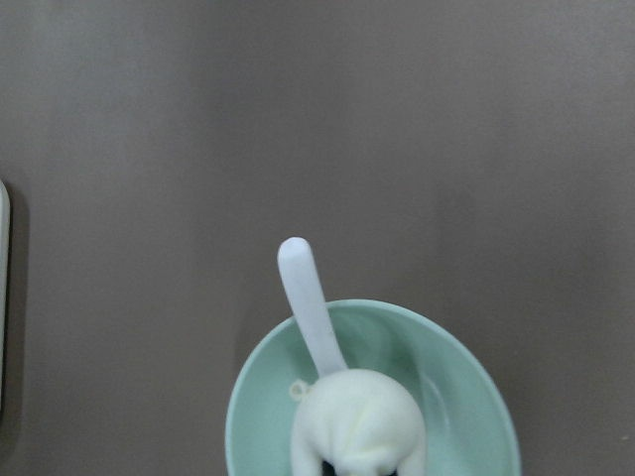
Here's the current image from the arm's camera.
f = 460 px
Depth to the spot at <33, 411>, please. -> Measured from the camera, the spot at <33, 411> is 33 cm away.
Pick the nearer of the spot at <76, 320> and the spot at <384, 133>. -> From the camera's viewpoint, the closer of the spot at <76, 320> and the spot at <384, 133> is the spot at <384, 133>.
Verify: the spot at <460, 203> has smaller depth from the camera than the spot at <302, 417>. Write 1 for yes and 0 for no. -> 0
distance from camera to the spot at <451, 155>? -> The camera sees the spot at <451, 155> at a depth of 27 cm.
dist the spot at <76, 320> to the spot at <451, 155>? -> The Euclidean distance from the spot at <76, 320> to the spot at <451, 155> measures 28 cm.
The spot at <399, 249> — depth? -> The z-distance from the camera to the spot at <399, 249> is 27 cm.
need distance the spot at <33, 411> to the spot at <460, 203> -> A straight line from the spot at <33, 411> to the spot at <460, 203> would be 33 cm long.
